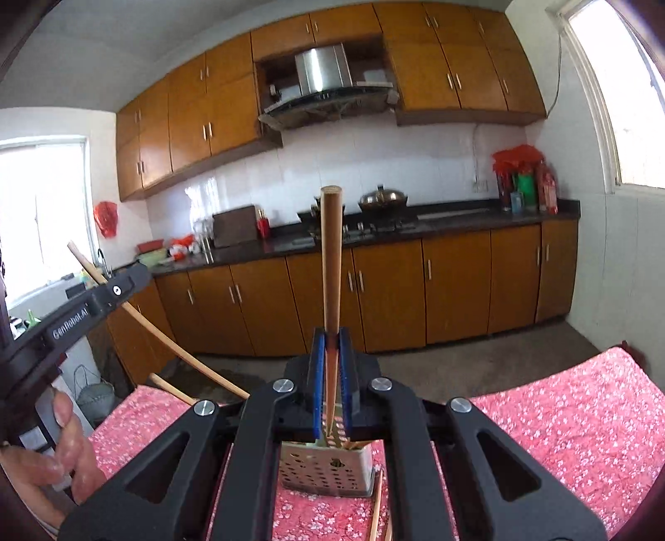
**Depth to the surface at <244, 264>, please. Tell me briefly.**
Its depth is about 1.48 meters.

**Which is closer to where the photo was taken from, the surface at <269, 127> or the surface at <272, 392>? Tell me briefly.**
The surface at <272, 392>, I think.

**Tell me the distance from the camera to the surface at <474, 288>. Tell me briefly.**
I'd estimate 1.31 meters.

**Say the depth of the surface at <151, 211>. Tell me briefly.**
Somewhere near 2.15 meters.

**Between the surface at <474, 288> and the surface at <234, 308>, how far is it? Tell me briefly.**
Just about 1.48 meters.

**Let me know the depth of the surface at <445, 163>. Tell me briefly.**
It's 1.65 meters away.

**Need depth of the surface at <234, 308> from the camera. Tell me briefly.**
About 1.58 meters from the camera.

